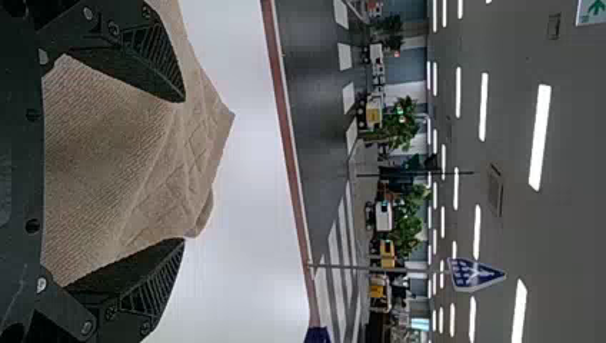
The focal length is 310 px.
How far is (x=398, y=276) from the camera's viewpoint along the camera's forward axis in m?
9.19

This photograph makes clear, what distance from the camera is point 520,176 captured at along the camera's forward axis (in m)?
4.31

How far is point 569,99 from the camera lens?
3024 millimetres

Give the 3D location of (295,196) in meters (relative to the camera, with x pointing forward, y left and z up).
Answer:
(3.382, 0.087, -0.287)

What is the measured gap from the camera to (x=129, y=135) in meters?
0.27

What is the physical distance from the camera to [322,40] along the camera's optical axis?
4.95 metres

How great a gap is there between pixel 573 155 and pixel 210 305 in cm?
379.0

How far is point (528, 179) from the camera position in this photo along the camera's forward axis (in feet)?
13.33

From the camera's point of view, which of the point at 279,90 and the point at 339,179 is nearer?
the point at 279,90

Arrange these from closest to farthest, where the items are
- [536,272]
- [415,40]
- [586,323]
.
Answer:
[586,323] → [536,272] → [415,40]

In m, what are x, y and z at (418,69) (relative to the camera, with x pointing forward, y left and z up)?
(11.902, -4.434, 3.899)

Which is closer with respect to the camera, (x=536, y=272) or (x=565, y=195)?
(x=565, y=195)

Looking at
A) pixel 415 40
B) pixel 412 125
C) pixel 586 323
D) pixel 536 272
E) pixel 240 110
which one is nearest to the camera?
pixel 240 110

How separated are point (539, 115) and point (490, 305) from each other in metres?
3.68

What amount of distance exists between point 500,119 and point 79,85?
234.95 inches

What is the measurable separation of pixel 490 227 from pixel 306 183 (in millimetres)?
4037

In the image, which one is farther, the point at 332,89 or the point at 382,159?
the point at 382,159

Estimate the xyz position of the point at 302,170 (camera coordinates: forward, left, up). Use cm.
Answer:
(369.2, 1.1, -0.7)

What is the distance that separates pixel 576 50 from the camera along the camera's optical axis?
2886 millimetres

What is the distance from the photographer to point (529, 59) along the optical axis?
3.90m

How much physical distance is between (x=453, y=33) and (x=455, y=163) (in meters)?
3.55

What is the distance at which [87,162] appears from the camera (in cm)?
24.0

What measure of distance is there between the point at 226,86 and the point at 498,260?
6261 millimetres
